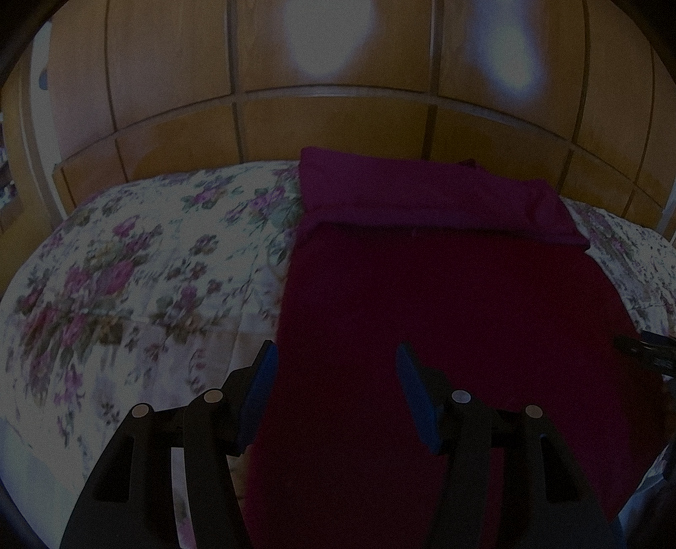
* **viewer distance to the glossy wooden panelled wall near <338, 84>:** 0.359 m
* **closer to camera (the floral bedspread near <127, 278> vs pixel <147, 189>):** the floral bedspread near <127, 278>
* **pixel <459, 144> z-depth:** 0.414 m
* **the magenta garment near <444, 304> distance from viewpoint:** 0.183 m
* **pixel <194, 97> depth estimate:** 0.360 m
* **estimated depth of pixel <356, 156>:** 0.309 m
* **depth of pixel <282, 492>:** 0.097 m
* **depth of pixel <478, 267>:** 0.210 m
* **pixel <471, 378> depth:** 0.143 m
